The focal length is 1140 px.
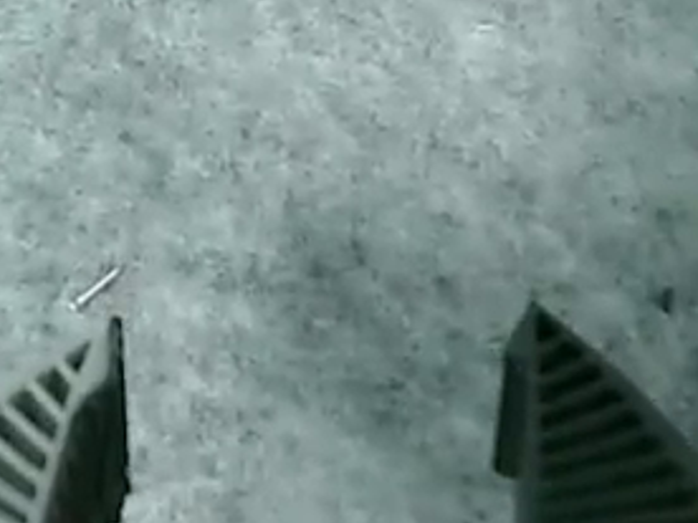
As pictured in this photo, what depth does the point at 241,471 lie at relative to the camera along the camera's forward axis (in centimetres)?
17.4

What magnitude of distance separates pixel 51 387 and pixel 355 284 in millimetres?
73

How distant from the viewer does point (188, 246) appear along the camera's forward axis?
17.8cm

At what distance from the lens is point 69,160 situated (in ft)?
0.590

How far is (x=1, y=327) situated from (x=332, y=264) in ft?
0.173

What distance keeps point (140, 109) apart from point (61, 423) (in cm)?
8.6

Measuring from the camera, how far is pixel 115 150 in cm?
18.0

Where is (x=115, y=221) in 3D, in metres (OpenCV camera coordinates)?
(-0.037, -0.006, 0.179)

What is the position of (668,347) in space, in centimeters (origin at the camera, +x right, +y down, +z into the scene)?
(4.7, 1.2, 17.7)

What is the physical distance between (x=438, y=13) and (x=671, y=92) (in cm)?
3.8

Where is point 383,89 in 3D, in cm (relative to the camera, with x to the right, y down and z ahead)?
(0.5, -2.7, 18.1)

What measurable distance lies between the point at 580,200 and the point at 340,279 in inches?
1.53

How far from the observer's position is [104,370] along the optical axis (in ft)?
0.374

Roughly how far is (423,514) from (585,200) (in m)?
0.053

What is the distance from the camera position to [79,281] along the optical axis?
177mm

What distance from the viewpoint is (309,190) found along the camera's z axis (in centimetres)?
17.9

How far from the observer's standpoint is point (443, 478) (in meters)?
0.174

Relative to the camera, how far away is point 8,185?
0.179m
